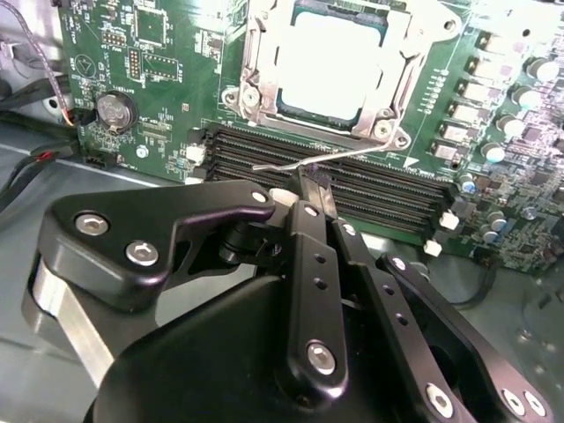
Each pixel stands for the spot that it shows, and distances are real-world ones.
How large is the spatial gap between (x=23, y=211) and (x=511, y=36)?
0.250 meters

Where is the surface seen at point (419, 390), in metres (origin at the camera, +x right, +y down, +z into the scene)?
(0.026, 0.034, 0.064)

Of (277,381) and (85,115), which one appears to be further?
(85,115)

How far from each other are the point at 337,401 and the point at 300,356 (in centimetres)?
1.2

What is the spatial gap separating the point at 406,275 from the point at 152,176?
175 millimetres

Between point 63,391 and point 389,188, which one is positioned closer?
point 63,391

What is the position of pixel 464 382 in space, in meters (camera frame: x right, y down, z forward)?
(0.046, 0.044, 0.087)

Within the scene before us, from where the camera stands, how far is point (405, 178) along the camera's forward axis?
19.1 centimetres

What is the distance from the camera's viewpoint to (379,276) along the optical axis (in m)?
0.099

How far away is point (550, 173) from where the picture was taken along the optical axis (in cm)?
17.9

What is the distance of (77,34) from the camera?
0.184 m

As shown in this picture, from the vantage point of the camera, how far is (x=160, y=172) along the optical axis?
223mm

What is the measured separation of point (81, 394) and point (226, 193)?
85 millimetres

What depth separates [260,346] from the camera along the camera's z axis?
6.9cm

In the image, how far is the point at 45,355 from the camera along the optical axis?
4.93 inches

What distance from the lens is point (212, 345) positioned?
65 mm

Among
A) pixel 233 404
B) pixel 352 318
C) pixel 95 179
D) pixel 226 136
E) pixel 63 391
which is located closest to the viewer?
pixel 233 404

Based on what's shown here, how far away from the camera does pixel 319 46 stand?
15.9 centimetres

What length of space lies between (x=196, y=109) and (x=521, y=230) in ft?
0.652

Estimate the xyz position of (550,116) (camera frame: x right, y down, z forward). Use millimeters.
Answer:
(128, -44, 164)

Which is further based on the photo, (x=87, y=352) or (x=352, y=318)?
(x=352, y=318)

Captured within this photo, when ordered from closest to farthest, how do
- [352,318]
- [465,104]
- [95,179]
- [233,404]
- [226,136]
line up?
[233,404] < [352,318] < [465,104] < [226,136] < [95,179]
